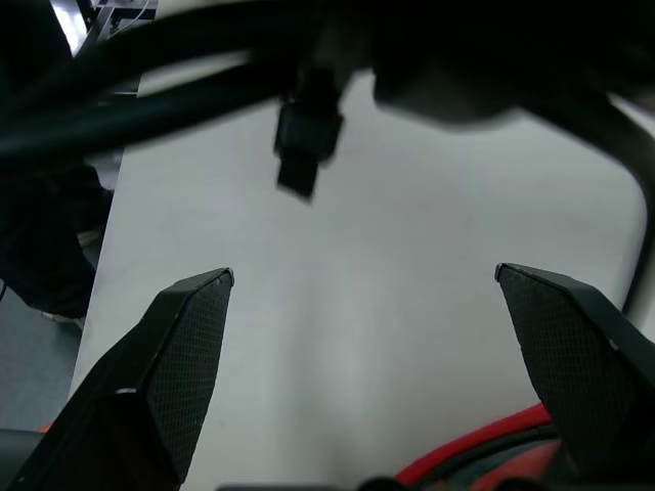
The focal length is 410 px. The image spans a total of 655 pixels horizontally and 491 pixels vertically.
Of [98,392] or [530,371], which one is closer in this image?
[98,392]

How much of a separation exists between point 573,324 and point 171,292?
75 mm

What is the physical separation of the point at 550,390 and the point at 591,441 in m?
0.01

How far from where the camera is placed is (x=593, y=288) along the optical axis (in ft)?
0.25

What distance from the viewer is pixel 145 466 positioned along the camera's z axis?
0.07 meters

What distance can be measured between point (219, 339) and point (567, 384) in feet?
0.24

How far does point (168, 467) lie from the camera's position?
0.218 feet

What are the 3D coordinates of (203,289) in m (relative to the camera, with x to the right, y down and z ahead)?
(-0.024, 0.009, 0.083)

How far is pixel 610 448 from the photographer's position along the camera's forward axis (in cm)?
6.5

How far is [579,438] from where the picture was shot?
7.2 cm

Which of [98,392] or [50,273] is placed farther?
[50,273]

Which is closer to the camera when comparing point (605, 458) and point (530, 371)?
point (605, 458)

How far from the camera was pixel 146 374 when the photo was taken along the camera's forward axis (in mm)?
60

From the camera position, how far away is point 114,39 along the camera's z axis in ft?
0.25

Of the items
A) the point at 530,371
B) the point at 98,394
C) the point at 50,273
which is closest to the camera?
the point at 98,394

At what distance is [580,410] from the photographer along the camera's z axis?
0.234 feet

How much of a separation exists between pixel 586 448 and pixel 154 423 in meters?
0.07

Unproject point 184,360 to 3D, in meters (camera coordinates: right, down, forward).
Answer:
(-0.025, 0.021, 0.072)

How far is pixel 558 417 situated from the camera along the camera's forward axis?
7.8cm

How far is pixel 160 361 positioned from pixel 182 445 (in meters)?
0.02

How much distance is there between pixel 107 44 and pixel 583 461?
0.12 m

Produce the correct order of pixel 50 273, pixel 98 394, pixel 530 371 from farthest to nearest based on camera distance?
pixel 50 273, pixel 530 371, pixel 98 394

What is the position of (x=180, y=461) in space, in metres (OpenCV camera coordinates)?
(-0.024, 0.037, 0.068)
